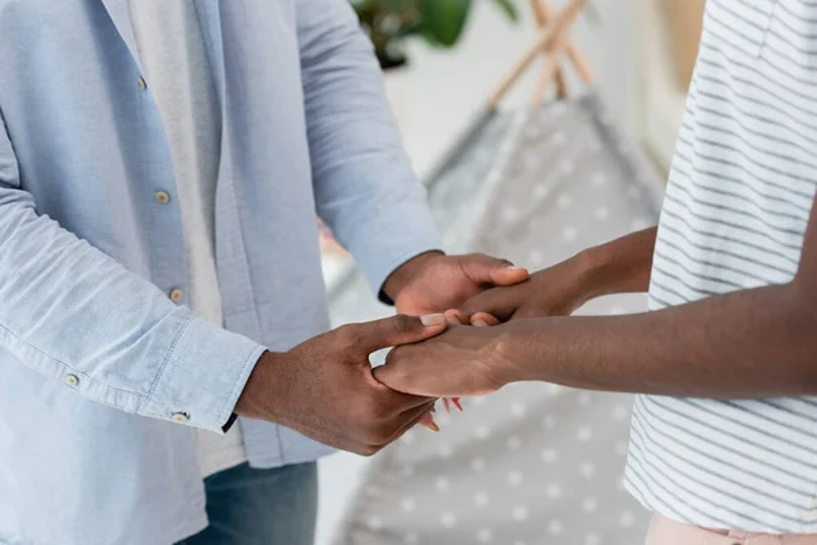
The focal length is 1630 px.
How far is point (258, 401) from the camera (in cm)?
143.4
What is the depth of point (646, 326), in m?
1.243
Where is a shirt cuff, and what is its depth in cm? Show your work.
Location: (203, 376)
Endpoints: (168, 420), (236, 334)
Size in the image = sqrt((236 - 168)**2 + (420 - 334)**2) = 110 px
Physical size ~ 9.5 cm
Distance from the camera = focal length * physical size / size in the image = 1630 * 9.5 / 110 = 140.8 cm
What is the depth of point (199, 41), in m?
1.514
